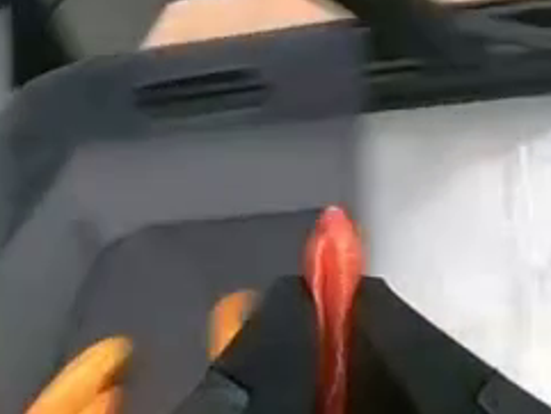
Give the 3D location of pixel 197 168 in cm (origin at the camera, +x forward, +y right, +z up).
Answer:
(31.1, -3.3, 1.7)

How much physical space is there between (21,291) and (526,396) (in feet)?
0.906

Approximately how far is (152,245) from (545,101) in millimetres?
189

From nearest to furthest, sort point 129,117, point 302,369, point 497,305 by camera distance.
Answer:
point 302,369, point 497,305, point 129,117

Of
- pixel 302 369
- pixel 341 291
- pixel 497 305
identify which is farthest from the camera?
pixel 497 305

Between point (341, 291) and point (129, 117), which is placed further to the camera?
point (129, 117)

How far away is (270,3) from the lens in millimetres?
502

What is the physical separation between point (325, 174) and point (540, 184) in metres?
0.086

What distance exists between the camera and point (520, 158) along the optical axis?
0.314 meters

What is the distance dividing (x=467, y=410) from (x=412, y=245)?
0.225 meters

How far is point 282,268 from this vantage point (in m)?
0.288

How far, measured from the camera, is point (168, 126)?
0.991ft

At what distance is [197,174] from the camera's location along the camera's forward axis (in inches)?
12.31

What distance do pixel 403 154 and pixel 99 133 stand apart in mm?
134

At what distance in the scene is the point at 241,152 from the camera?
0.992 feet

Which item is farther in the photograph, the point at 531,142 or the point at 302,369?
the point at 531,142

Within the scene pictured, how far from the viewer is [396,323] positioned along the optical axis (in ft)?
0.291

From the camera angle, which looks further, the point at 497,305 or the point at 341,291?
the point at 497,305

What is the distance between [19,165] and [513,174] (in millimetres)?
205

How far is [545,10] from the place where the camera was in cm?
36.0

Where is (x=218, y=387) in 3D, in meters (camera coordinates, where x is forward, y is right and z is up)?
(0.072, -0.006, -0.017)

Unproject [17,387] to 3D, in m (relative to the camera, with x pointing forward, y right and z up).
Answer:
(0.275, -0.096, -0.067)

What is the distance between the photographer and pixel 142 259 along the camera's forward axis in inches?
12.29
